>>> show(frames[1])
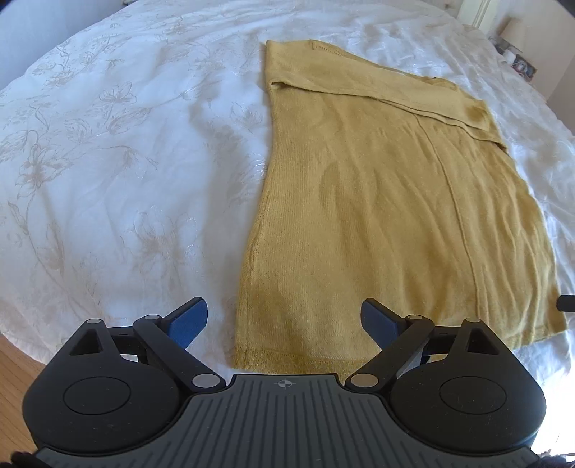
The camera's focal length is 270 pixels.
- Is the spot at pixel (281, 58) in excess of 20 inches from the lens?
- no
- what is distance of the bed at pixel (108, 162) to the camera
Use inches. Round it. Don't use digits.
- eight inches
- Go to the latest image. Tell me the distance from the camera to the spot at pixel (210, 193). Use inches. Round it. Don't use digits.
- nine inches
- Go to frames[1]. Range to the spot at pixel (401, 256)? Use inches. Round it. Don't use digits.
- eight inches
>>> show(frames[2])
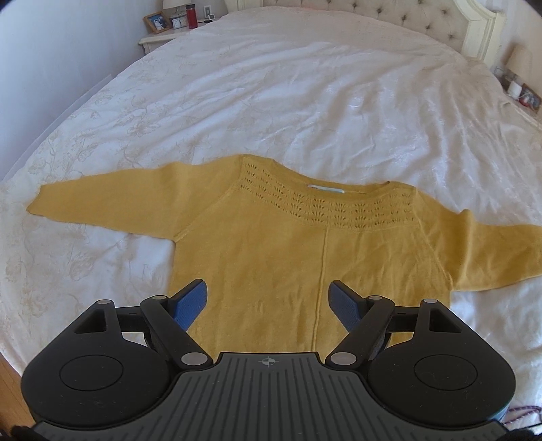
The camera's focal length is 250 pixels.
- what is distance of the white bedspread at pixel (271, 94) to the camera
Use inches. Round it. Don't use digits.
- twenty-one inches
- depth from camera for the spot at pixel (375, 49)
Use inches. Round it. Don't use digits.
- twenty-nine inches
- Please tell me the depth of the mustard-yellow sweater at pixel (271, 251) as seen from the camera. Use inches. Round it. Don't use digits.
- fourteen inches
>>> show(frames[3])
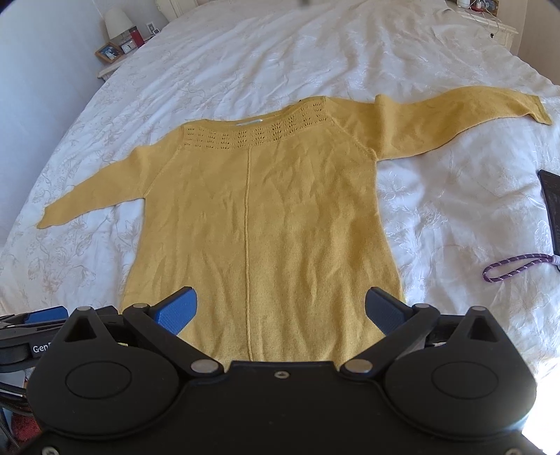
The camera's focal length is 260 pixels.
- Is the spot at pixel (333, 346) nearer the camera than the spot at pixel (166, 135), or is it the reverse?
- the spot at pixel (333, 346)
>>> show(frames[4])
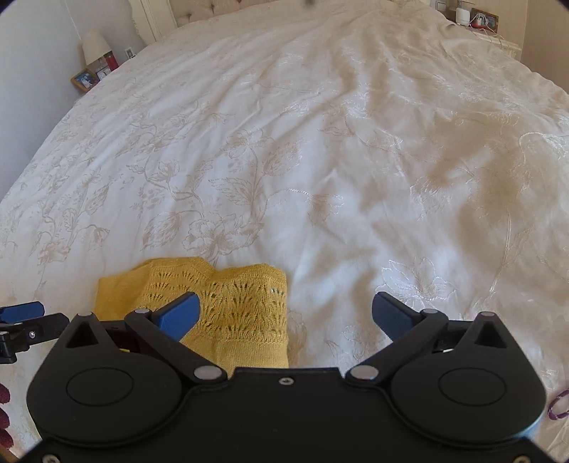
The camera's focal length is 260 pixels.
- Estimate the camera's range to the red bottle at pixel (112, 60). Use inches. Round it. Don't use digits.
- forty-two inches
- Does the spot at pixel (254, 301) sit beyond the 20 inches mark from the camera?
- no
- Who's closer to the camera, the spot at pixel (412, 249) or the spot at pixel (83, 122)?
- the spot at pixel (412, 249)
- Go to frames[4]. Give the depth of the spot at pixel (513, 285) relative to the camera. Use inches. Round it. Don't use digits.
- seven inches
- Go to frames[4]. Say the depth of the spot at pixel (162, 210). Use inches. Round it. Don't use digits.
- twelve inches
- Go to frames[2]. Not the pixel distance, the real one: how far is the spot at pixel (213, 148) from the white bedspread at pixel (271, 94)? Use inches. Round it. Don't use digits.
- nine inches
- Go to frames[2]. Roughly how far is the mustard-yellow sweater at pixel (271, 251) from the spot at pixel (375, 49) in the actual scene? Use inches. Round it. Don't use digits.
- thirty-seven inches
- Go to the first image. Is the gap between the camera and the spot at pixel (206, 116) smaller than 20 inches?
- yes
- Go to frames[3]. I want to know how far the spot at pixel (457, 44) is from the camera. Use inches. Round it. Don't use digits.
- twenty inches
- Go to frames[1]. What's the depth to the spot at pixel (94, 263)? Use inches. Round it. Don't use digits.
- seven inches
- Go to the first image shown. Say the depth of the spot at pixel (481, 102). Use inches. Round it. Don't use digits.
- fifteen inches
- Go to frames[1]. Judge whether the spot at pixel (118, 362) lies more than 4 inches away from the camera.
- no
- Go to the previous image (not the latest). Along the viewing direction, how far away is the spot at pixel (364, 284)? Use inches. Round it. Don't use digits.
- twelve inches
